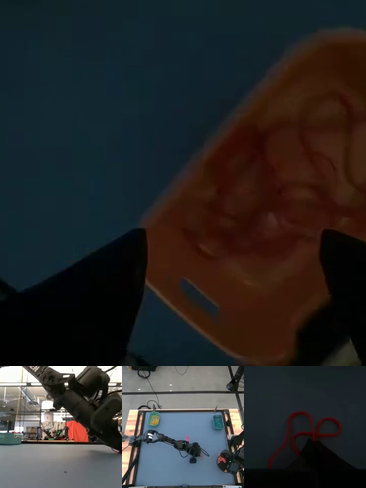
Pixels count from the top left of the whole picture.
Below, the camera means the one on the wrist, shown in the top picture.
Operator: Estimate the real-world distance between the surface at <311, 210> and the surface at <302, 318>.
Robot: That's roughly 62 mm.
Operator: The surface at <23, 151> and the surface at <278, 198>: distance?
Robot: I get 171 mm.
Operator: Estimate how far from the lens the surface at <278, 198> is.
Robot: Its depth is about 198 mm.
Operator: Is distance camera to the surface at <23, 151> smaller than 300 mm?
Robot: Yes
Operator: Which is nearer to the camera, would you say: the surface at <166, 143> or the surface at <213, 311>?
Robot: The surface at <213, 311> is nearer the lens.
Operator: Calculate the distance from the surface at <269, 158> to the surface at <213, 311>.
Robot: Approximately 93 mm.
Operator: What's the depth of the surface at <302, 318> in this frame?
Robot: I'd say 174 mm.
